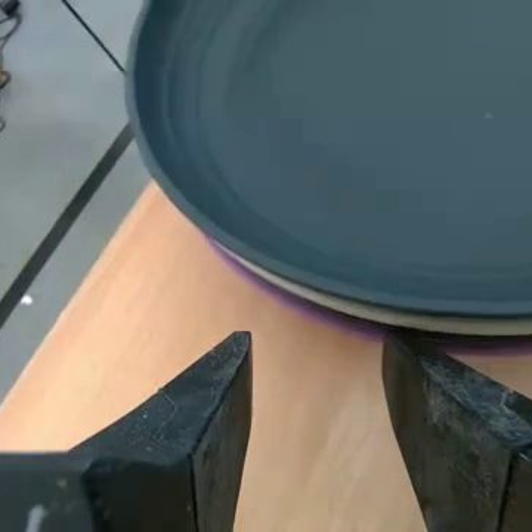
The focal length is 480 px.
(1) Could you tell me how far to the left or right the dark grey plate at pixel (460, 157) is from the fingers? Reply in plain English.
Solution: 43 millimeters to the right to line up with the dark grey plate.
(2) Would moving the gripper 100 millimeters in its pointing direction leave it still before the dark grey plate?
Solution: no
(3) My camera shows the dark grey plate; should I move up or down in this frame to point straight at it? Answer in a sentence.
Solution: Nudge it up.
